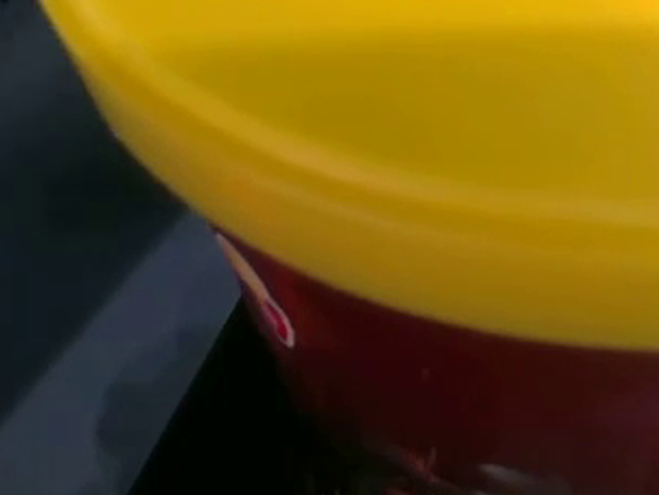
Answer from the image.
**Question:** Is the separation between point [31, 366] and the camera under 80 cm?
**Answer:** yep

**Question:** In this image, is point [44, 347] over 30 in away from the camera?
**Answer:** nope

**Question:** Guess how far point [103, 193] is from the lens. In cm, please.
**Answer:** About 35.2 cm.

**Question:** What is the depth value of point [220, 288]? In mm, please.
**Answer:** About 328 mm.

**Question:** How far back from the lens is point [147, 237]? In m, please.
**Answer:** Roughly 0.340 m.

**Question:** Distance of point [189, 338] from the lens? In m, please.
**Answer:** Approximately 0.313 m.

